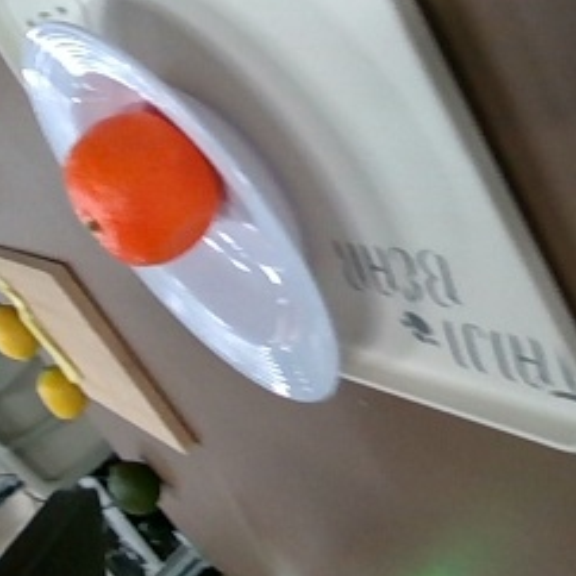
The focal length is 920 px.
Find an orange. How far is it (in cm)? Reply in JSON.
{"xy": [141, 186], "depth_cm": 42.3}
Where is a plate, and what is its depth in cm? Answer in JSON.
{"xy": [241, 289], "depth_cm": 52.1}
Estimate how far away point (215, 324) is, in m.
0.52
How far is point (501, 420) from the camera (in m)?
0.39
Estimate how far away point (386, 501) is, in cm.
61.4
